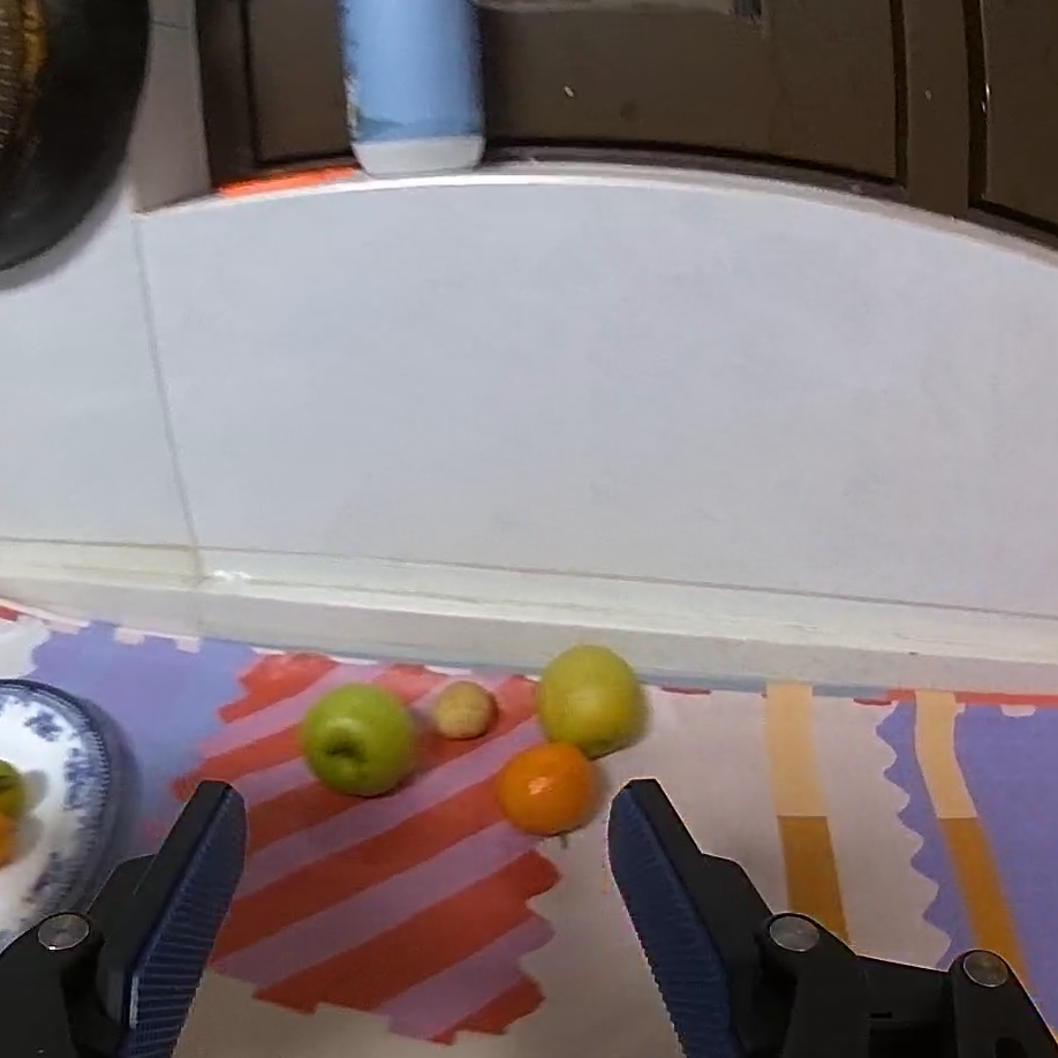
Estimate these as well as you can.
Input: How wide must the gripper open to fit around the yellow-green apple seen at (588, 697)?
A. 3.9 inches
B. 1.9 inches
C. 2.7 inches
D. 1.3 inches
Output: B
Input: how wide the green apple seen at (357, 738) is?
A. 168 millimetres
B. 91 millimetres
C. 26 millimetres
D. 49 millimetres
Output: D
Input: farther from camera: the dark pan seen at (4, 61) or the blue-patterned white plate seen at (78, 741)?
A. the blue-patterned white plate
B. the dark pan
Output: A
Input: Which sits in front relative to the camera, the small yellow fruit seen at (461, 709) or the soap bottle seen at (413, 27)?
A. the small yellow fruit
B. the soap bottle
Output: B
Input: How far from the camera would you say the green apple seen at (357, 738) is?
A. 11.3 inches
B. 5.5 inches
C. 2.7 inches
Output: A
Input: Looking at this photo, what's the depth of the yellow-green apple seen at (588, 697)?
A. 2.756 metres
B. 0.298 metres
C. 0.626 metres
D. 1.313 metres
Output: B
